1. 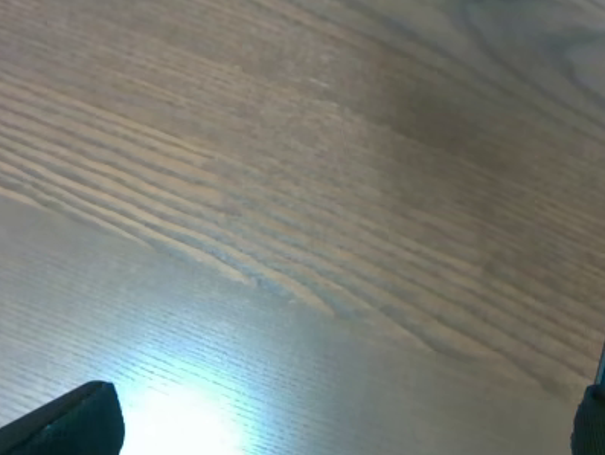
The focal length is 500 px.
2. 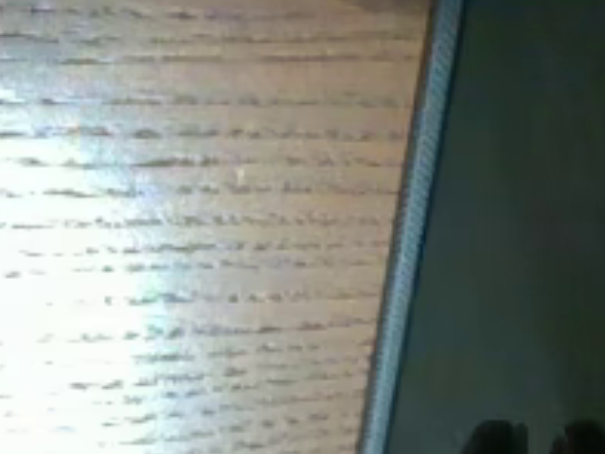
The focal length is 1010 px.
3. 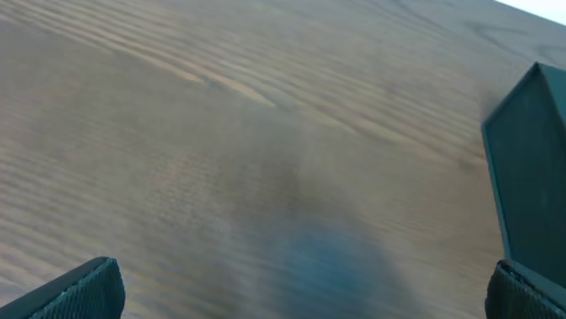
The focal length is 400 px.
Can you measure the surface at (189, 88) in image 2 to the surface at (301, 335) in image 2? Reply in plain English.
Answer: Straight-line distance, the surface at (189, 88) in image 2 to the surface at (301, 335) in image 2: 42 millimetres.
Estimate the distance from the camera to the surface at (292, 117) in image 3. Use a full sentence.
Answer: Seen from the camera, the surface at (292, 117) in image 3 lies at a depth of 329 millimetres.
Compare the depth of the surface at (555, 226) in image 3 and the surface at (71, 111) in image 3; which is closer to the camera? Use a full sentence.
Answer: Looking at the surface at (555, 226) in image 3 and the surface at (71, 111) in image 3, what sits nearer the lens is the surface at (555, 226) in image 3.
